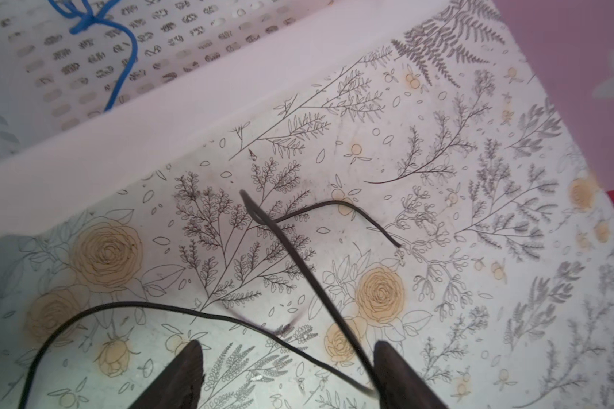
Input: Is the gap between the fingertips and the white basket at (176, 110) smaller than 60 mm? True or false?
Output: false
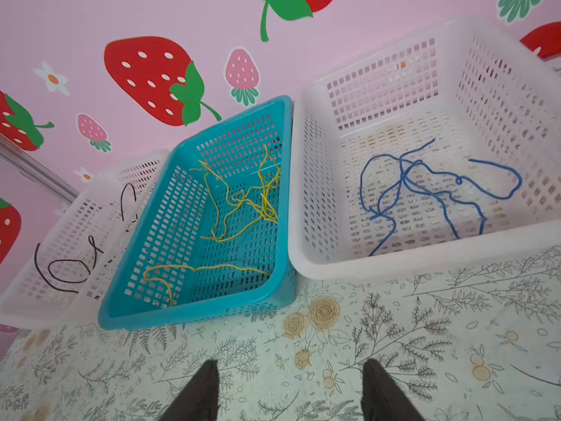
Input: Is the gap between the fingertips and the teal basket at (184, 318) smaller than 320 mm? True or false?
Output: true
